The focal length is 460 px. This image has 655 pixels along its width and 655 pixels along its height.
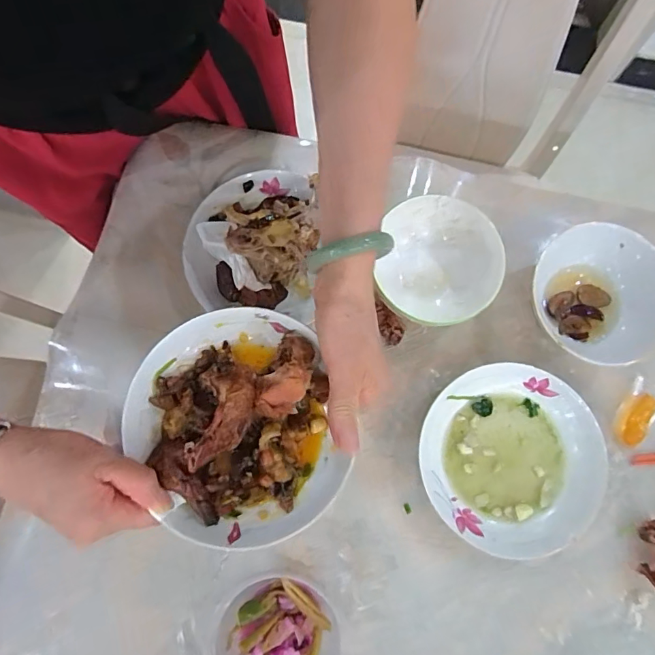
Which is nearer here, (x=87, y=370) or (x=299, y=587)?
(x=299, y=587)

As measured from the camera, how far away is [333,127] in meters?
0.315

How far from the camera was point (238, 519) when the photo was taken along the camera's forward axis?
330mm

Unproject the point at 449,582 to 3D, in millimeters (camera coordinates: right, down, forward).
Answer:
(115, 240, 430)

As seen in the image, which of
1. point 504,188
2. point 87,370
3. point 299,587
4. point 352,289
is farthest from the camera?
point 504,188

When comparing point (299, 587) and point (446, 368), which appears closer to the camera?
point (299, 587)

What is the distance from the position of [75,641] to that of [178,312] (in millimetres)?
317

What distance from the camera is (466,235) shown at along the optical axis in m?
0.456

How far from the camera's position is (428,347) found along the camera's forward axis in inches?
18.57

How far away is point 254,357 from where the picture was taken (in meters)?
0.357

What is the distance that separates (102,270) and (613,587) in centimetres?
59.5

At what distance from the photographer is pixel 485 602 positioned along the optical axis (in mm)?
426

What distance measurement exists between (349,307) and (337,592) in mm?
280

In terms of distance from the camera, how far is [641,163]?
1.389 m

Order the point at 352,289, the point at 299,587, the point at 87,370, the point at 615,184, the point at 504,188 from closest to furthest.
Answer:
the point at 352,289, the point at 299,587, the point at 87,370, the point at 504,188, the point at 615,184

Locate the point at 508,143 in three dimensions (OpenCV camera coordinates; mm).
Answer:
(316, -322, 799)

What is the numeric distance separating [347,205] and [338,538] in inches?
12.01

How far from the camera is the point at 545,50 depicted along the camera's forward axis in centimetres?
61.5

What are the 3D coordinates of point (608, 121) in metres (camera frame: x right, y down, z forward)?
(0.877, -0.643, 1.427)

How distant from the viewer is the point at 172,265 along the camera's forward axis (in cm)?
48.9

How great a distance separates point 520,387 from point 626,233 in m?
0.177

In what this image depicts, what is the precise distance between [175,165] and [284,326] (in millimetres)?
286

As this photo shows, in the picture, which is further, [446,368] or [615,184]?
[615,184]
